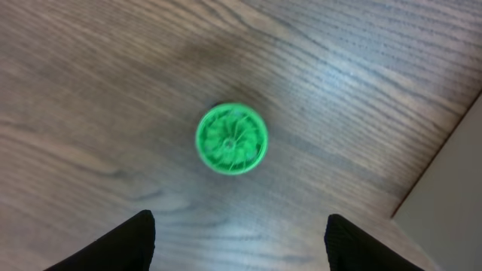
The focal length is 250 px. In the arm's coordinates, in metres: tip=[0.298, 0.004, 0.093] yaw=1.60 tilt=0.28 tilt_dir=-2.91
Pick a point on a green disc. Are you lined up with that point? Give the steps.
Green disc: pixel (231, 134)
Where the gripper would land: (247, 164)
Error right in the image ≈ -0.011 m
Error up in the image ≈ 0.021 m
Image right, in the arm's axes = (cos(yaw), sin(yaw)) = (cos(1.60), sin(1.60)) = (-0.029, 1.000)
Image up, in the arm's axes = (-sin(yaw), cos(yaw)) = (-1.000, -0.029)
Move = error right * image right + error up * image up = -0.011 * (-0.029, 1.000) + 0.021 * (-1.000, -0.029) = (-0.021, -0.012) m
New position = tip + move = (0.298, 0.004) + (-0.021, -0.012) = (0.277, -0.008) m
Length of the move = sqrt((-0.021)^2 + (-0.012)^2) = 0.024 m
Lined up (within 0.02 m)? 0.024 >= 0.02, so no
